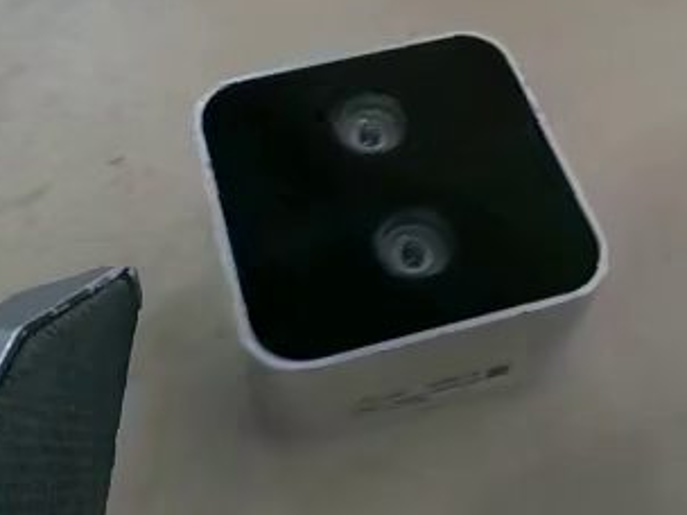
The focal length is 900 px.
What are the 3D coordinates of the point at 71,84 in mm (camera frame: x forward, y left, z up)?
(143, 43, 28)

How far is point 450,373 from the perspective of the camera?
10.5cm

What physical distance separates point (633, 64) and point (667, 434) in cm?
6.6

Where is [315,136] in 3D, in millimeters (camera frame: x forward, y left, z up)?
(110, 3, 15)

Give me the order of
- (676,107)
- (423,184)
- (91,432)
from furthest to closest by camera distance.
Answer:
(676,107) > (423,184) > (91,432)

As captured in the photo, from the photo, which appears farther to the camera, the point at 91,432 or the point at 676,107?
the point at 676,107

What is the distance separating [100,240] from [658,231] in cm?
7.7

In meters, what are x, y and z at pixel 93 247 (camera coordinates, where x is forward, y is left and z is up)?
(0.125, 0.034, 0.002)

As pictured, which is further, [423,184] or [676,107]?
[676,107]

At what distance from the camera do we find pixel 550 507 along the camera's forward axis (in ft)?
0.334

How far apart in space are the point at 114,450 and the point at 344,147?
0.044 m

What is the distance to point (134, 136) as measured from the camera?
0.448 feet

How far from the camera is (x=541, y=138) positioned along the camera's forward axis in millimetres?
109

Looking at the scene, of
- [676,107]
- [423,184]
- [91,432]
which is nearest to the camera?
[91,432]

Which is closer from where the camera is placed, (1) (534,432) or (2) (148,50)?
(1) (534,432)

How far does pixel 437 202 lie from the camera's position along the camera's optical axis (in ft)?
0.345

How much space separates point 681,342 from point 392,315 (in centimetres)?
3.9

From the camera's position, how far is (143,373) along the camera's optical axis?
0.113 metres

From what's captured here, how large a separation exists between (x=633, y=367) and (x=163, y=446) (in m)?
0.058

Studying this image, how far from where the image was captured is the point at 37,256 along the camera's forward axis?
12.4 centimetres

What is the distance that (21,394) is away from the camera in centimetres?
7.3

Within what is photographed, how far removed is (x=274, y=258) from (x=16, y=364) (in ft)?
0.113

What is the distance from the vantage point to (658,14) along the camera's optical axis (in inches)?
5.83
